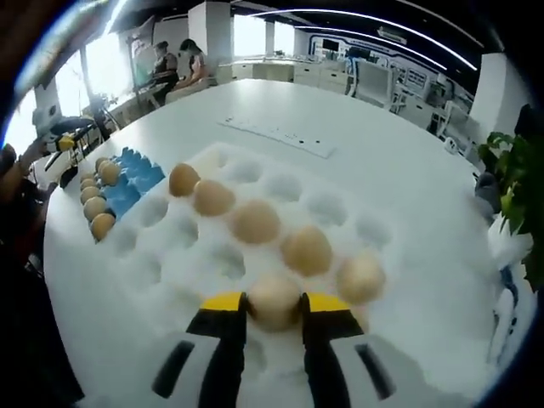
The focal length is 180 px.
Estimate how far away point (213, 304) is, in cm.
8.7
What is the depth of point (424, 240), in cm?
18.4
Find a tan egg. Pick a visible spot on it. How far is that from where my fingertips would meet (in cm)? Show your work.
Where the fingertips would meet: at (289, 282), depth ~ 12.8 cm
Tan egg: at (307, 251), depth ~ 12.7 cm
Forward = object depth - fingertip depth = 12.7 - 12.8 = -0.1 cm
Right of the fingertips ~ 1.3 cm
Down from the fingertips ~ -2.5 cm
Distance = sqrt(forward**2 + right**2 + down**2) = sqrt((-0.1)**2 + 1.3**2 + (-2.5)**2) = 2.8 cm
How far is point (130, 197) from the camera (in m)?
0.190
